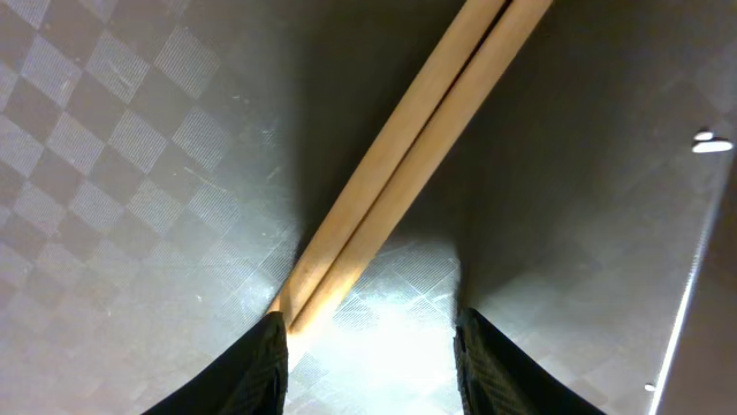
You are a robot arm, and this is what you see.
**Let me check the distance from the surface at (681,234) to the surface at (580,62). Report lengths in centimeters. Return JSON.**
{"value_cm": 4.8}

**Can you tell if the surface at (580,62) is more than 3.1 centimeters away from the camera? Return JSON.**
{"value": true}

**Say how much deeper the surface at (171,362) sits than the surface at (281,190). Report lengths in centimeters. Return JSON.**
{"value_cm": 2.6}

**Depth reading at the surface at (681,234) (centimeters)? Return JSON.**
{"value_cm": 8.6}

